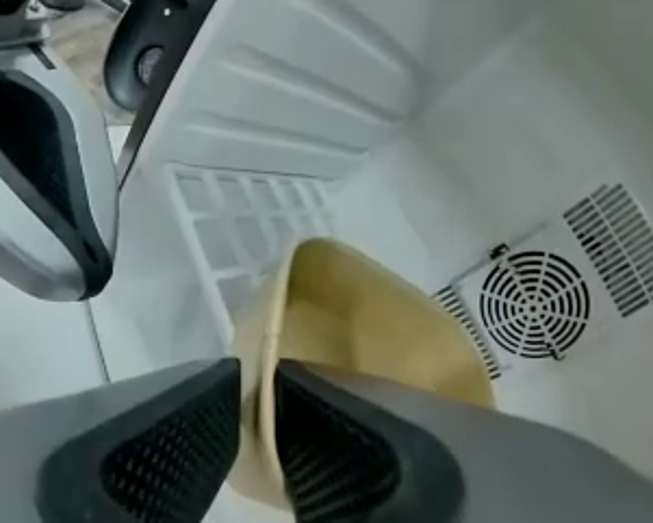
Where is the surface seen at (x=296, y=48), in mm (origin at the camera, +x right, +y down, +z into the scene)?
(-12, -102, 136)

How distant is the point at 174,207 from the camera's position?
0.160 metres

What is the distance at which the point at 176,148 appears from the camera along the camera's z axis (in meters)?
0.160

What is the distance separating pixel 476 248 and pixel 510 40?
16.4cm

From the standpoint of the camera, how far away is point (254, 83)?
0.145m

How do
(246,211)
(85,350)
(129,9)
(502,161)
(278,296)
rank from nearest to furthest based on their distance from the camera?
(278,296) < (246,211) < (502,161) < (85,350) < (129,9)

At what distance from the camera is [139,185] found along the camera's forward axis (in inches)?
6.80

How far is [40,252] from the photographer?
0.078m

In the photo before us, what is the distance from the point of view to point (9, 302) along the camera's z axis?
23.8 centimetres

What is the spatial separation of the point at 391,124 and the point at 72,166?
0.759ft

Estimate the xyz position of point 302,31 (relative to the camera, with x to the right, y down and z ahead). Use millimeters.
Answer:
(-8, -106, 129)

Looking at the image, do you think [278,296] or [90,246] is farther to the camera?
[278,296]

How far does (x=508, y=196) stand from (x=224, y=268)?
21.4 cm

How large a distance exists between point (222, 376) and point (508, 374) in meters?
0.244

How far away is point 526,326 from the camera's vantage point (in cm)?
23.8

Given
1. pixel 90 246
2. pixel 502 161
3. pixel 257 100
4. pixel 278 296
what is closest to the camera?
pixel 90 246

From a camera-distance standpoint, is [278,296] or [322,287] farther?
[322,287]

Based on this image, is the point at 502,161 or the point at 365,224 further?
the point at 365,224

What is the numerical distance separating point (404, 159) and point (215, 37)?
203mm

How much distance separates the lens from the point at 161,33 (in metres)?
0.606

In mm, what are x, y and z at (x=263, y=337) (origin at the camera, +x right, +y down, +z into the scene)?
(-22, 28, 116)

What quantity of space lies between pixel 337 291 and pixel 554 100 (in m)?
0.212

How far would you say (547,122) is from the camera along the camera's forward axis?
212 millimetres
